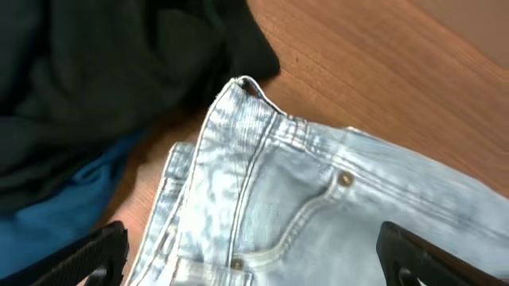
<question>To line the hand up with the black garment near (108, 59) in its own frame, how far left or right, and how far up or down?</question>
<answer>Left 9.6cm, up 4.8cm</answer>
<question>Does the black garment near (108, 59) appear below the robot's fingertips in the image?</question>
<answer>No</answer>
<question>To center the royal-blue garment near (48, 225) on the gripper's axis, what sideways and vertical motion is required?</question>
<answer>Left 14.0cm, down 5.4cm</answer>
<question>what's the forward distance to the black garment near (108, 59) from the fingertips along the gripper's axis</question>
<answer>10.4cm</answer>
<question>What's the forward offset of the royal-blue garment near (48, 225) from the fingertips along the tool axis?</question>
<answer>6.0cm</answer>
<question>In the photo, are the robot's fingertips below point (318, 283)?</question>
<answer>No</answer>
